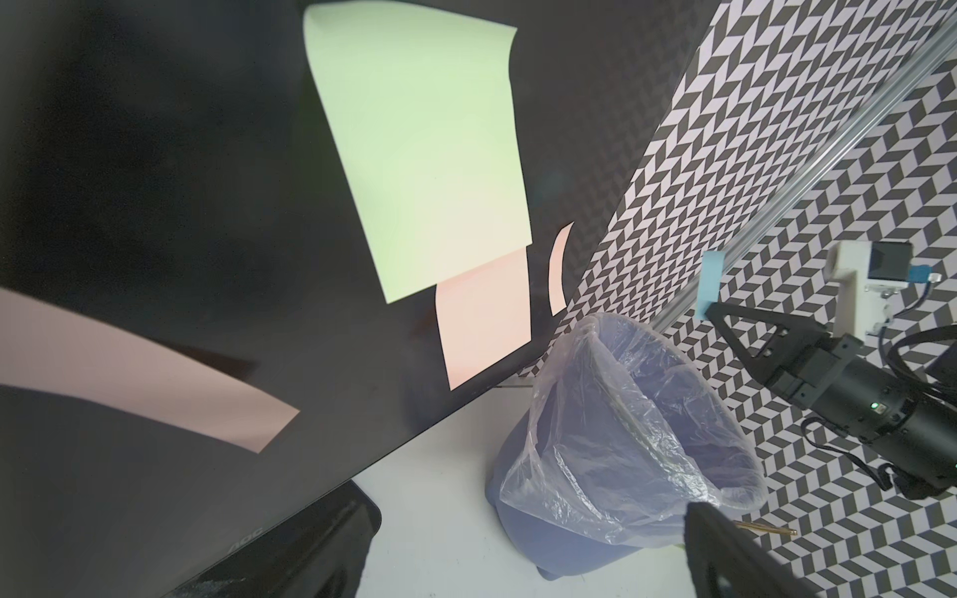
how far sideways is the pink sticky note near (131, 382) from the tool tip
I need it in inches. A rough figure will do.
Maybe 4 in left.
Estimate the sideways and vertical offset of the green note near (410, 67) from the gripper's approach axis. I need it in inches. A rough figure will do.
You'd move 1 in left and 4 in up.
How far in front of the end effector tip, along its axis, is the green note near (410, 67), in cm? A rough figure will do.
6 cm more.
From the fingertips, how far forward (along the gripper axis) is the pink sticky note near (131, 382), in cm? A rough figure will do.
1 cm in the pointing direction.
